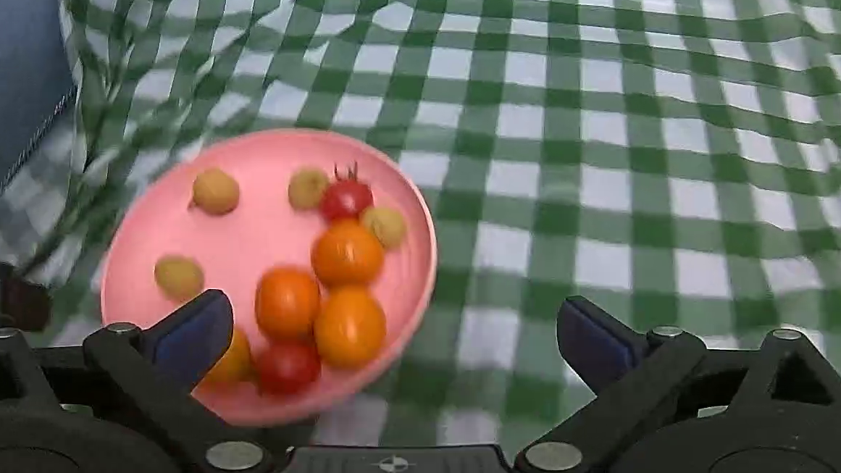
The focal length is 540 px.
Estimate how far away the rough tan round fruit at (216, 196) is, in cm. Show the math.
Physical span ≈ 3.0 cm
Opposite edges: (216, 168), (216, 214)
Span in pixels = 214 - 168 = 46 px
Distance = focal length × physical span / span in pixels = 540 × 3.0 / 46 = 35.2 cm
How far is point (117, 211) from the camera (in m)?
0.353
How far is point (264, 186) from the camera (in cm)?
35.3
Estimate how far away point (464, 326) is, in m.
0.277
